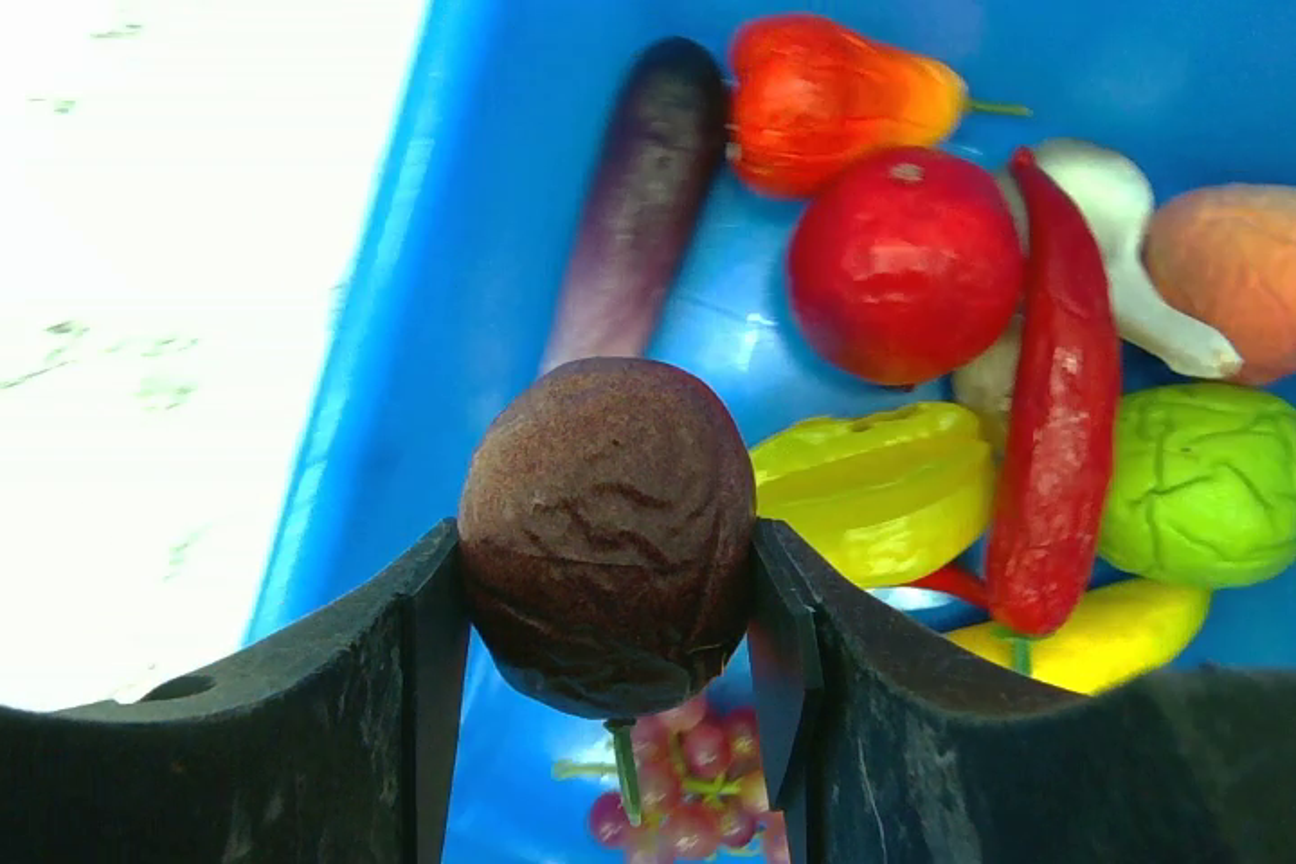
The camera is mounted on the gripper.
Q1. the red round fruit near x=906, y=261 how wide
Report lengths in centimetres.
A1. 6.7

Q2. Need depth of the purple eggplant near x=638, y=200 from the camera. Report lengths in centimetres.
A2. 25.8

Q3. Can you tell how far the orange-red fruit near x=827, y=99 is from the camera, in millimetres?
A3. 240

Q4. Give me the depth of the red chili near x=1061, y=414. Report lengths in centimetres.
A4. 23.0

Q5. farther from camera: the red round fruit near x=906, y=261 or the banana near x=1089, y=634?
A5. banana

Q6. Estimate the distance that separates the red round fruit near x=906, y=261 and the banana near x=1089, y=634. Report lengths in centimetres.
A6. 14.5

